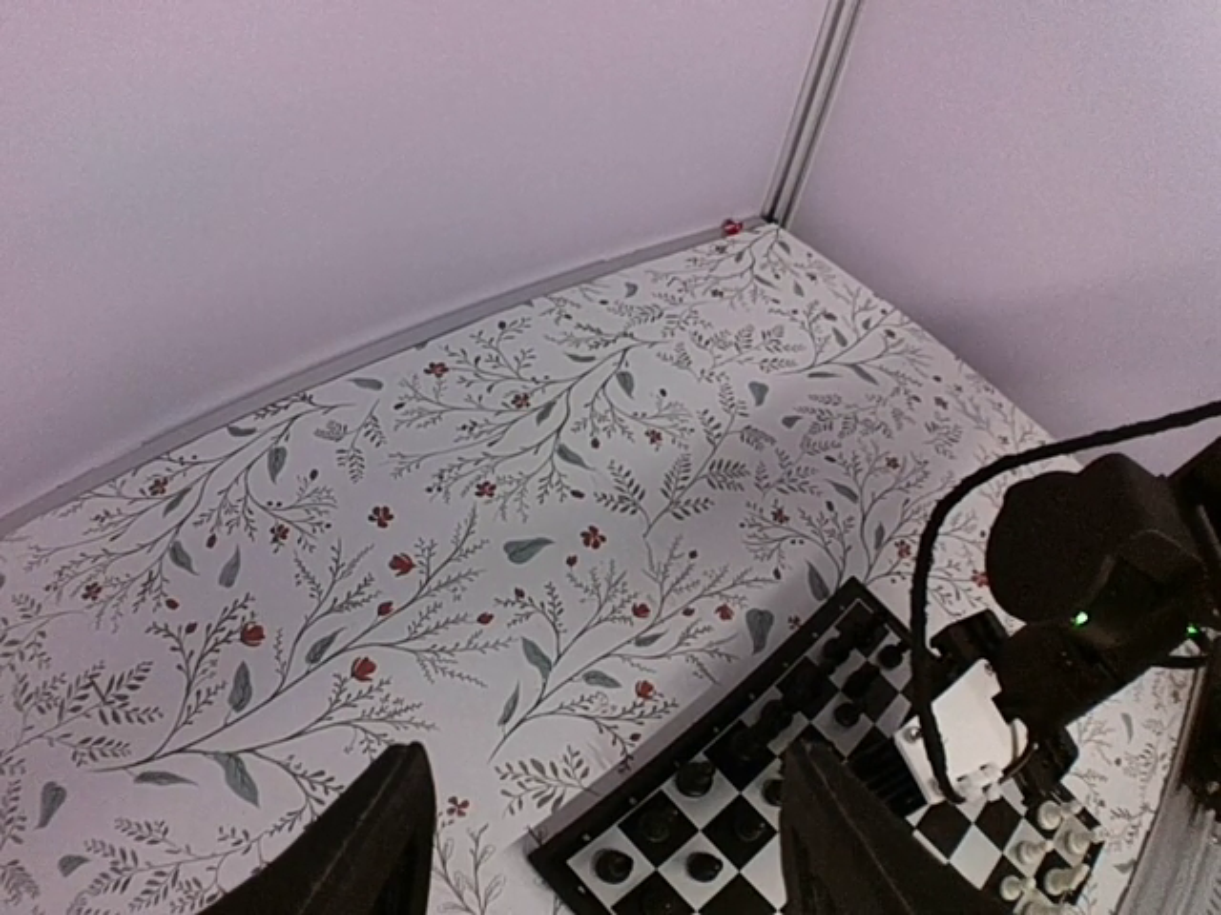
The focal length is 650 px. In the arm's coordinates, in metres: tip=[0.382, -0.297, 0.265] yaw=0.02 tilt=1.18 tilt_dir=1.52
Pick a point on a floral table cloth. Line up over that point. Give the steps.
Floral table cloth: at (498, 544)
Going straight down, the gripper lands at: (520, 880)
Error right in the image: about -0.027 m
Error up in the image: about 0.209 m
Image right, in the arm's axes = (cos(yaw), sin(yaw)) = (cos(0.02), sin(0.02)) = (1.000, 0.020)
Image up, in the arm's axes = (-sin(yaw), cos(yaw)) = (-0.020, 1.000)
Move = error right * image right + error up * image up = -0.027 * (1.000, 0.020) + 0.209 * (-0.020, 1.000) = (-0.031, 0.208) m
Target = tip + move = (0.382, -0.297) + (-0.031, 0.208) = (0.351, -0.089) m
Length of the move = sqrt((-0.031)^2 + 0.208^2) = 0.210 m
Lined up to begin with (within 0.02 m)? 0.210 >= 0.02, so no
